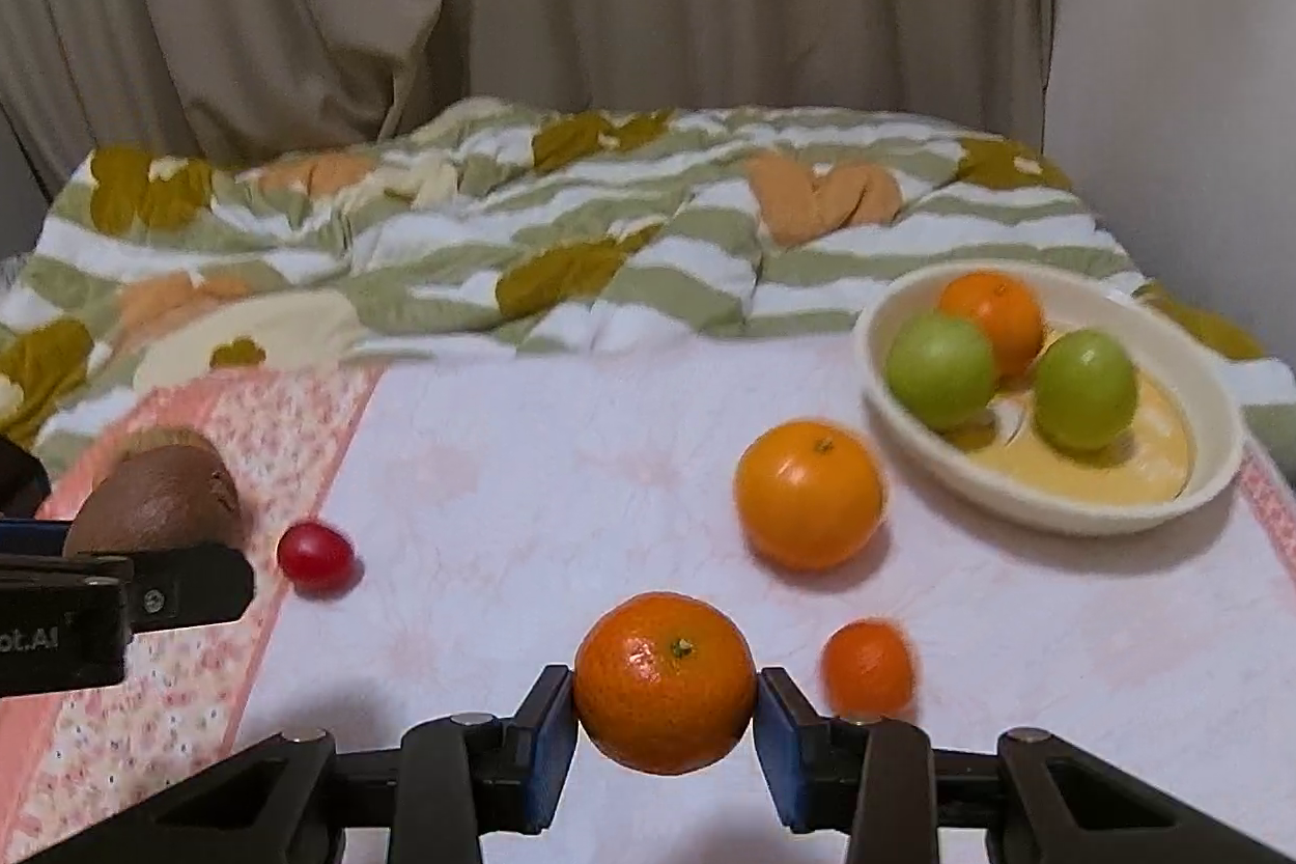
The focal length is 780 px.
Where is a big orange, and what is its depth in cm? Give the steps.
Pixel: (663, 675)
Edge pixels: (664, 592), (664, 774)
Apparent size = 774 - 592 = 182 px
Actual size ≈ 3.2 cm
Depth = focal length * actual size / apparent size = 780 * 3.2 / 182 = 13.7 cm
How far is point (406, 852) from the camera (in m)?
0.067
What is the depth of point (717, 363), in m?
0.398
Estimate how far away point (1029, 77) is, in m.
1.161
